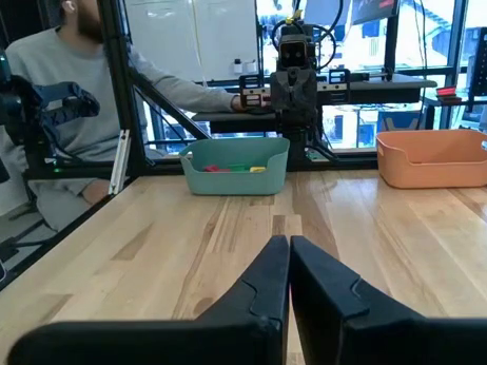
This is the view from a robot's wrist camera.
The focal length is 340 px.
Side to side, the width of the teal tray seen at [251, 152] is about 18.7 cm.
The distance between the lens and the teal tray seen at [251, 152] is 72.0 cm.
